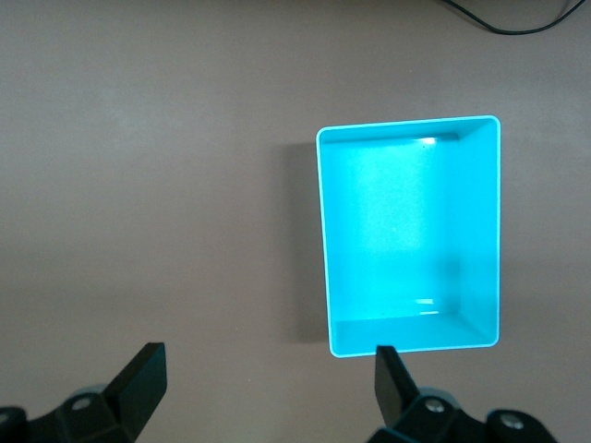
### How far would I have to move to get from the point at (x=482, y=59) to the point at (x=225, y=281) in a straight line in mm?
approximately 541 mm

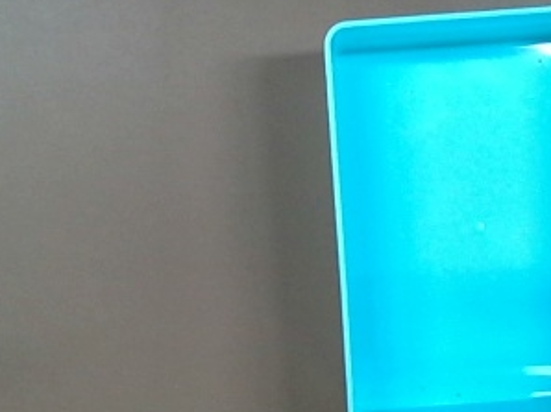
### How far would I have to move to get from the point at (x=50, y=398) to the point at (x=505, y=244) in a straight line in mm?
approximately 402 mm

